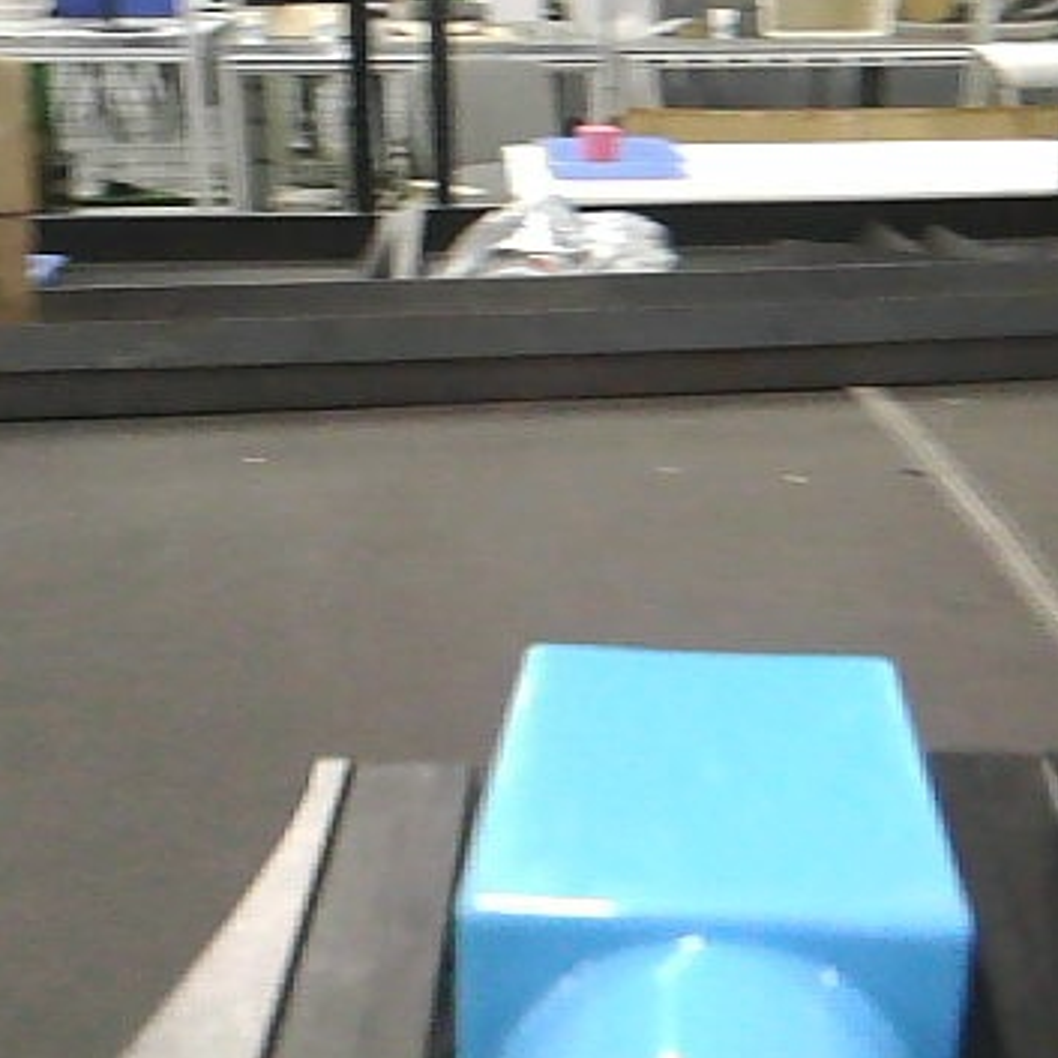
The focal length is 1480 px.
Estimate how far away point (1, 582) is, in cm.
86.2
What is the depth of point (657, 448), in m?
1.084
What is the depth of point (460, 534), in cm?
92.8
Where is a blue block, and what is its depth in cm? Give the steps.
Position in the image: (714, 918)
Opposite edges: (457, 939), (969, 939)
Apparent size = 969 - 457 = 512 px
Physical size: about 2.9 cm
Distance = focal length * physical size / apparent size = 1480 * 2.9 / 512 = 8.4 cm
